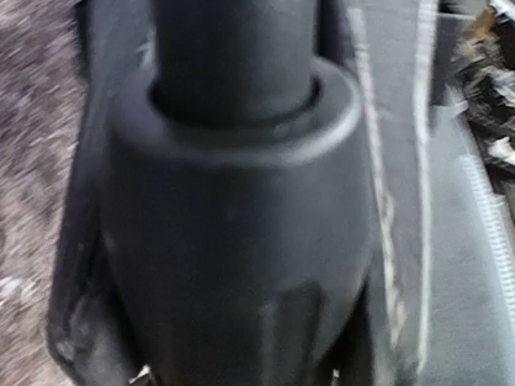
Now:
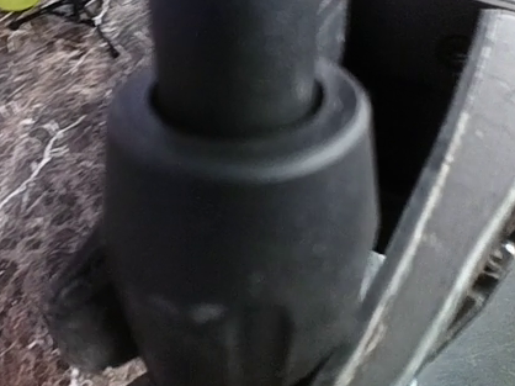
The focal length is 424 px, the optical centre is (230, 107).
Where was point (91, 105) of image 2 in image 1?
[5, 32]
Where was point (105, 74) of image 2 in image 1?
[23, 1]
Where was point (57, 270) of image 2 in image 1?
out of view
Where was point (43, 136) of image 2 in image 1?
out of view
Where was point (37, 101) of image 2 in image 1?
out of view
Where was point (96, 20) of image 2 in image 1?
out of view
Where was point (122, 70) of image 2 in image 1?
out of view
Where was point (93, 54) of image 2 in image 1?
out of view
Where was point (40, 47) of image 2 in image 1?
out of view
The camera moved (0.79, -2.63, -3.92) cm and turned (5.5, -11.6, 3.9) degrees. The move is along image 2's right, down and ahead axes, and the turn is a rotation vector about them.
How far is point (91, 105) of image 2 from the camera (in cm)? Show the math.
Match in image 1: (5, 32)
Lens distortion: too large to triangulate
Estimated depth ≈ 55.2 cm
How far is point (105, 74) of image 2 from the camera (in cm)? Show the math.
Match in image 1: (23, 1)
Lens distortion: too large to triangulate
Estimated depth ≈ 60.3 cm
